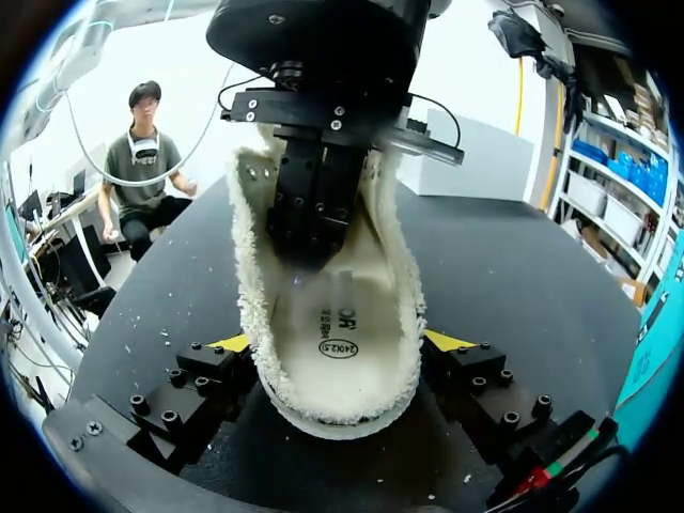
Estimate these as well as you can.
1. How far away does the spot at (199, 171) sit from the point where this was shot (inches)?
About 51.9 in from the camera.
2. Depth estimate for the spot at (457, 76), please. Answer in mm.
1083 mm or so.
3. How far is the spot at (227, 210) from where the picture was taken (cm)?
Approximately 28.6 cm.
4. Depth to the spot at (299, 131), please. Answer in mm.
Roughly 99 mm.
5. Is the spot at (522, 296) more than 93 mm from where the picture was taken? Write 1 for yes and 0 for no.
1
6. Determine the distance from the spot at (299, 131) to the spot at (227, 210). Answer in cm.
Close to 23.6 cm.
